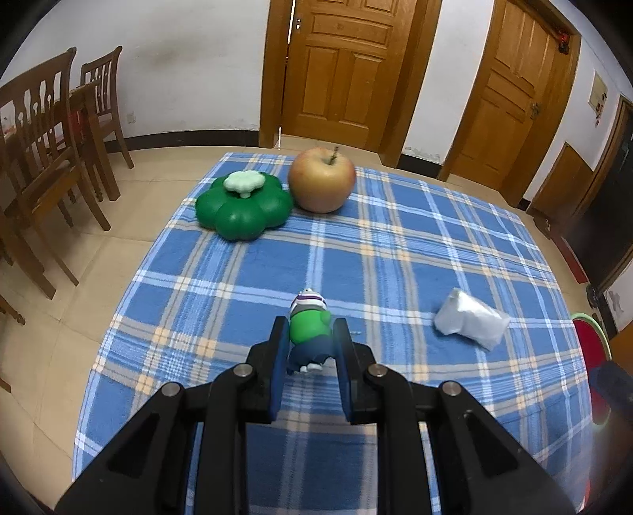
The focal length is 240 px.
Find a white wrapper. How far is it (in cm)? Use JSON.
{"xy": [465, 315], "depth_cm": 15.4}
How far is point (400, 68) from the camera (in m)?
1.182
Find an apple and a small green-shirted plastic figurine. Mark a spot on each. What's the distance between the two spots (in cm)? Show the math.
Apple: at (321, 178), depth ≈ 21.4 cm
Small green-shirted plastic figurine: at (311, 331), depth ≈ 11.3 cm
Difference across the image ≈ 11.1 cm
Depth difference = 21.4 - 11.3 = 10.1 cm
Total distance = sqrt(difference across the image^2 + depth difference^2) = sqrt(11.1^2 + 10.1^2) = 15.0 cm
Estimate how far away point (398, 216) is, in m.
0.267
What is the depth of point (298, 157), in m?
0.221
